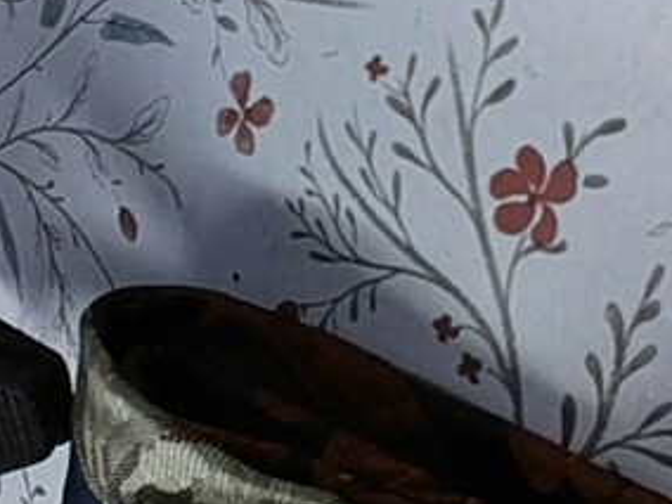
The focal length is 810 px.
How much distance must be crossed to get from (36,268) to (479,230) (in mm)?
130

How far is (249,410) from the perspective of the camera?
116 mm

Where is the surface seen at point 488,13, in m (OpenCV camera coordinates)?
(0.020, -0.032, 0.103)

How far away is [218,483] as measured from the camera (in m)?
0.098

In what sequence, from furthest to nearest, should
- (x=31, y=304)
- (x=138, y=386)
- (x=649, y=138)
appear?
(x=31, y=304) → (x=138, y=386) → (x=649, y=138)

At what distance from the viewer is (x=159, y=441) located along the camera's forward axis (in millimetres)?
100

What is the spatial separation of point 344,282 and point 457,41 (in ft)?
0.132

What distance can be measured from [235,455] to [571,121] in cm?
5.9

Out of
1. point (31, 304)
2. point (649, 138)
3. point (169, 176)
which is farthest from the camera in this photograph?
point (31, 304)

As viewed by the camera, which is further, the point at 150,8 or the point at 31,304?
the point at 31,304

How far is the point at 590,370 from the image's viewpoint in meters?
0.096

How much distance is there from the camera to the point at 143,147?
16.0 cm

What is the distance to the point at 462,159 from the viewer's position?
107 mm

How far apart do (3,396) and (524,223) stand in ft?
0.264

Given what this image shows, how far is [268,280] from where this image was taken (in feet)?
0.443

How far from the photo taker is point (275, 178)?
0.132m

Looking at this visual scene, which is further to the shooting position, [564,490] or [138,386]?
[138,386]

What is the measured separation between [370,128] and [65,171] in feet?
0.311

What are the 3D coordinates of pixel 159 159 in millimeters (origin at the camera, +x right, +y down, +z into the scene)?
(-35, -18, 156)

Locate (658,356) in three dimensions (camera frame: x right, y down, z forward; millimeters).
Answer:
(38, 13, 89)

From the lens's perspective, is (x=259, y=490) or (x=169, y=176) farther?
(x=169, y=176)

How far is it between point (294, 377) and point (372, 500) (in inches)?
1.17

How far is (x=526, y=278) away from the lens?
0.101 meters
